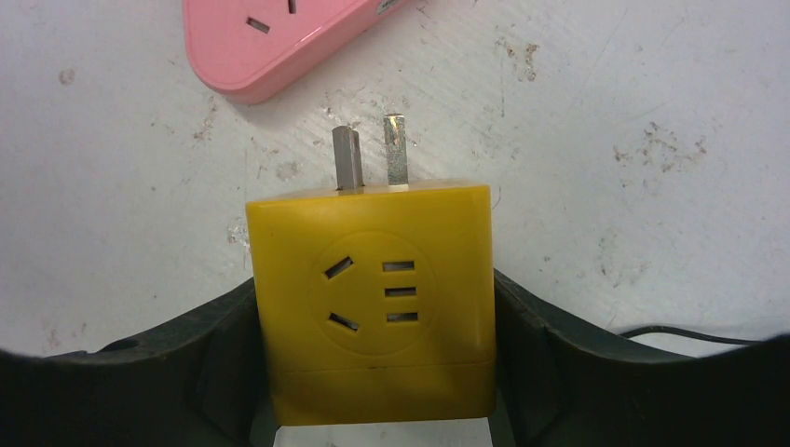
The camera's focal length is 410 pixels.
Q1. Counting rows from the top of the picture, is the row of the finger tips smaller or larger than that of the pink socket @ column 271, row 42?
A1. Larger.

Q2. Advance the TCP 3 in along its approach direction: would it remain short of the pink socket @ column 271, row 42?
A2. No.

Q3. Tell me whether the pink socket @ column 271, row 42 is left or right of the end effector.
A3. left

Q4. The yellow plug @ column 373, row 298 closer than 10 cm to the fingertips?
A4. Yes.

